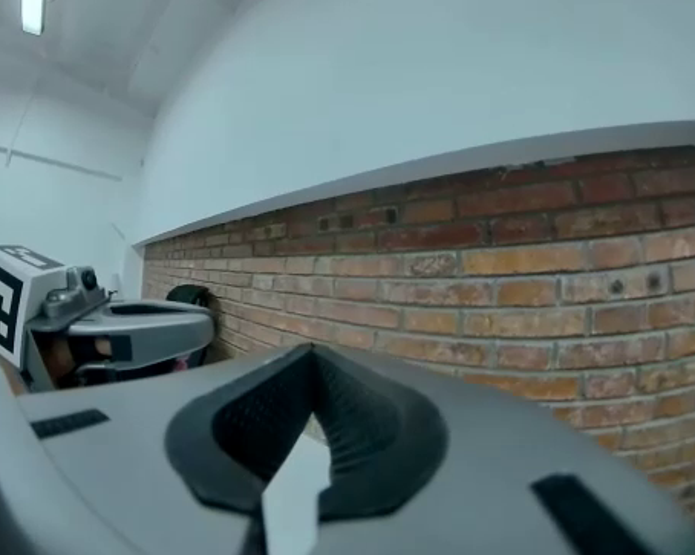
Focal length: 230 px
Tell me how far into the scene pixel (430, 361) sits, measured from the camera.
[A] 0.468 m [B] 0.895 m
A
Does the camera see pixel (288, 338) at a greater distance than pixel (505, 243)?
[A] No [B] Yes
B
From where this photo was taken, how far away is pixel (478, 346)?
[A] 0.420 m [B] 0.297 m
A
